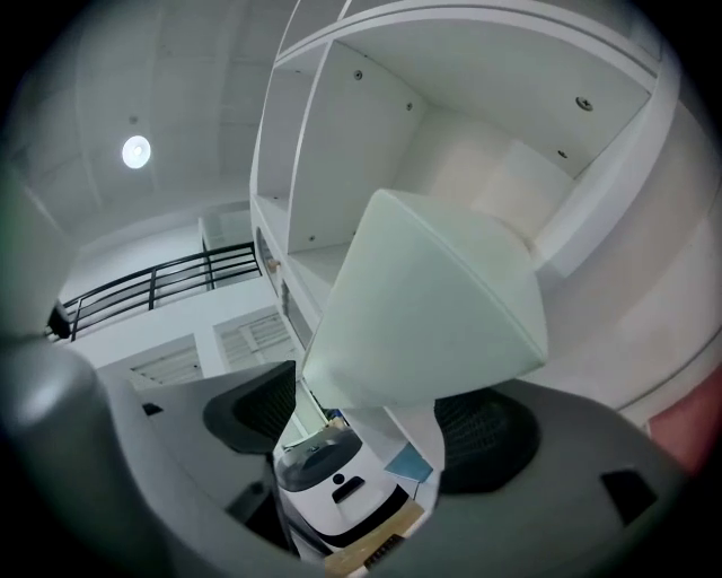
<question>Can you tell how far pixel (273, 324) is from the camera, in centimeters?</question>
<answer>225.3 centimeters or so.</answer>
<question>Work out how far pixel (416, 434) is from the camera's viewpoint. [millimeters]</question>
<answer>Maybe 207 millimeters.</answer>
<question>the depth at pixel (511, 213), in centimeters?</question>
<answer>Maybe 21.3 centimeters.</answer>
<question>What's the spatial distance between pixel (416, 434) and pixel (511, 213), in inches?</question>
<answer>Around 14.9 inches.</answer>
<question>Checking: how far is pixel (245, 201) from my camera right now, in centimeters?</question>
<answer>Pixel (245, 201) sits about 282.8 centimeters away.</answer>
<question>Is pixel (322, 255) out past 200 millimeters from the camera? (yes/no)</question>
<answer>yes</answer>
